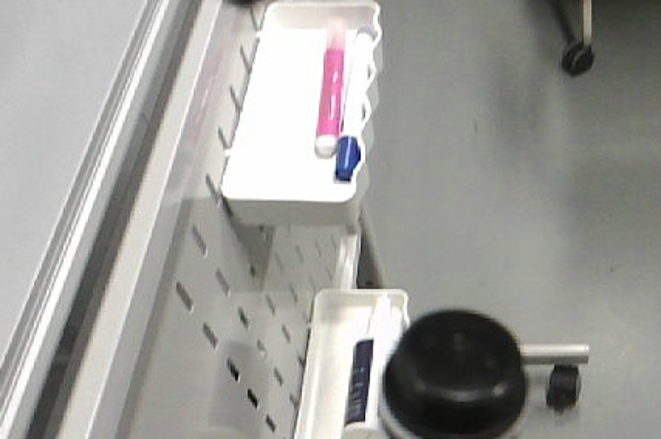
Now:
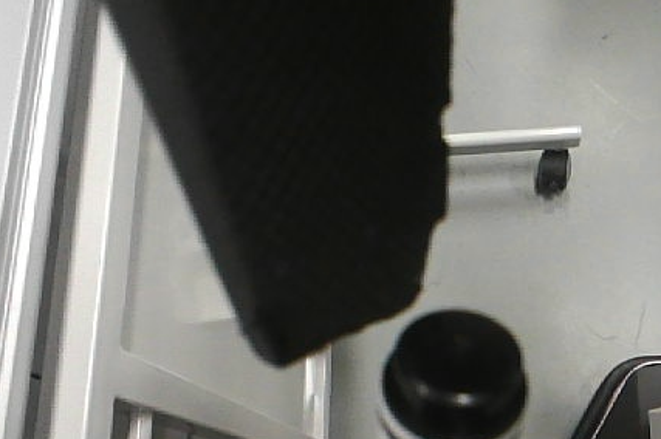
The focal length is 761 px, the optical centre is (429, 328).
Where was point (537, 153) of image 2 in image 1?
[548, 368]
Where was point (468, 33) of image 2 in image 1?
[486, 260]
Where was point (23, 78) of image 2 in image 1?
[56, 239]
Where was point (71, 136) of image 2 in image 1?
[92, 296]
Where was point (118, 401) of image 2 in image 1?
out of view
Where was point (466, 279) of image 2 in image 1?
out of view
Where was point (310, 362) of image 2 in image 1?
out of view
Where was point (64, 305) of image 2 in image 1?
out of view
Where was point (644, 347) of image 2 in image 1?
out of view
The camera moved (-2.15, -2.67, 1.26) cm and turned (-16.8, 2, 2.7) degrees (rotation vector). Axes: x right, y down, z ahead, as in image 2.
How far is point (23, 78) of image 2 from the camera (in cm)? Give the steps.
Same point in image 1: (56, 239)
Lens distortion: small
Corrected for the turn = (56, 239) rotated by (16.8, -2, -2.7) degrees = (-19, 14)
Parallax in y = 14 − 78 = -64 px
Pixels from centre = 14 − 328 = -314 px
Depth = (focal length × move down − pixels from centre × move ahead) ÷ parallax = (761 × (-2.67) − (-314) × 1.26) ÷ (-64) = (-2031.87 − (-395.64)) ÷ (-64) = -1636.23 ÷ (-64) = 25.6 cm
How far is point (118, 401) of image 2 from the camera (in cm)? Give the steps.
Same point in image 1: out of view, so can't triangulate
Depth by eye ≈ 30.1 cm
